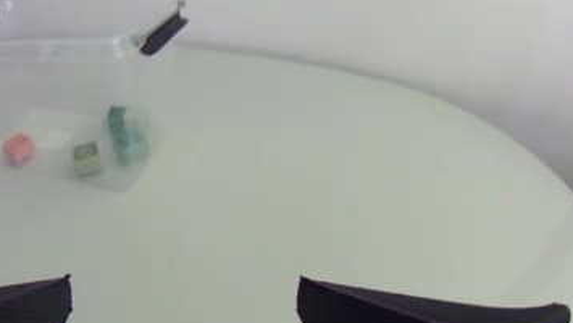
**Work out which of the point at column 388, row 260 and the point at column 92, row 88 is closer to the camera. Reply in plain English.**
The point at column 92, row 88, I think.

**Determine the additional camera distance of the point at column 359, row 196 over the point at column 125, row 109. Answer in centimetres. Reply in plain English.**
Around 12 centimeters deeper.

**What depth would a depth sensor at the camera report for the point at column 407, row 171 (centimetres)? Reply in plain English.**
Roughly 47 centimeters.

**What's the depth of the point at column 310, row 315 in this frame (centimetres)? Reply in plain English.**
10 centimeters.

**Any idea how far the point at column 359, row 196 is from the point at column 125, row 109 (centimetres)? Reply in plain English.**
About 27 centimeters.

**Measure how far the point at column 92, row 88 and the point at column 297, row 7 are from each other. Answer in centimetres. Reply in plain English.**
The distance is about 46 centimeters.

**Looking at this photo, what's the depth of the point at column 297, row 7 (centimetres)? Reply in plain English.**
The depth is 63 centimeters.

